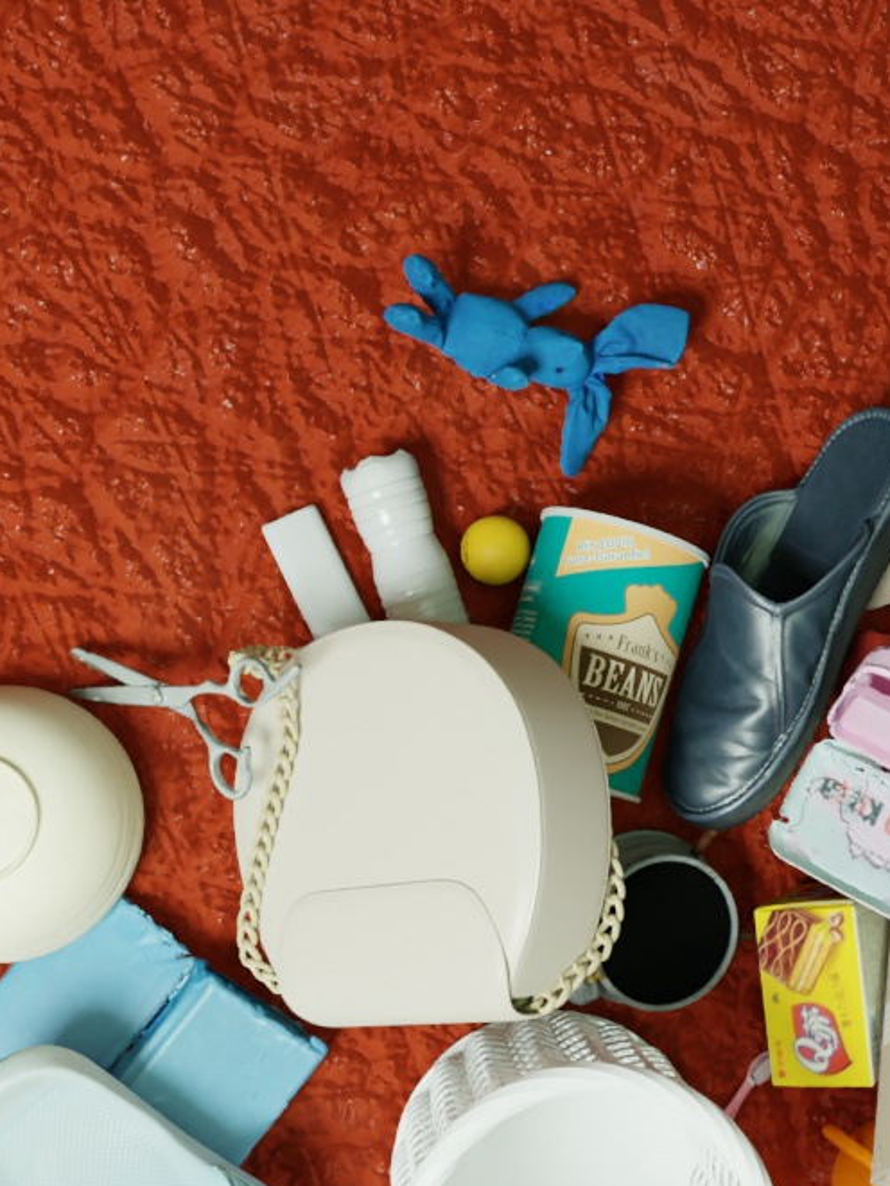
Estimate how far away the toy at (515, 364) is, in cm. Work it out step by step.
Endpoints: (406, 256), (605, 424)
Physical span: about 15.0 cm
Span in pixels = sqrt((605 - 406)^2 + (424 - 256)^2) = 260 px
Focal length: about 1650 px
Depth = focal length * physical span / span in pixels = 1650 * 15.0 / 260 = 95.2 cm
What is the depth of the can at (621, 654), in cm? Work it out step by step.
Endpoints: (686, 540), (611, 794)
Physical span: about 15.0 cm
Span in pixels = sqrt((686 - 611)^2 + (794 - 540)^2) = 265 px
Depth = focal length * physical span / span in pixels = 1650 * 15.0 / 265 = 93.4 cm
